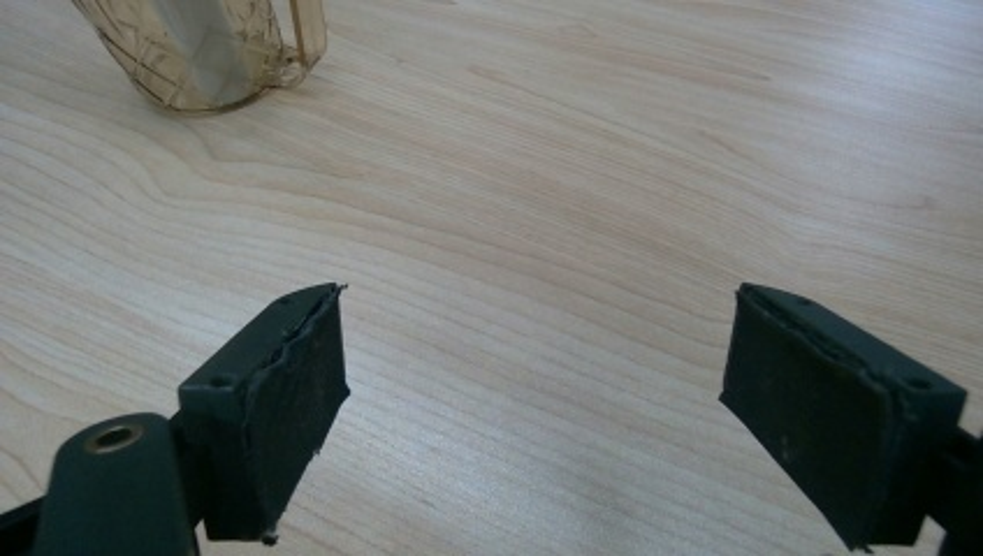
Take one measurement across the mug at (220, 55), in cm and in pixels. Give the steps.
True span: about 8.4 cm
Endpoints: (114, 55), (321, 55)
Span in the image = 321 - 114 = 207 px
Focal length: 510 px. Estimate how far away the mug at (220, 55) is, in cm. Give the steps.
Distance from the camera = focal length * true span / span in the image = 510 * 8.4 / 207 = 20.7 cm
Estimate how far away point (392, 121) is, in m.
0.23
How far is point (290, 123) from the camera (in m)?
0.23
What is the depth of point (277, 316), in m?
0.08
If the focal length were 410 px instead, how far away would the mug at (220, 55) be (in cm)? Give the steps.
Distance from the camera = focal length * true span / span in the image = 410 * 8.4 / 207 = 16.6 cm
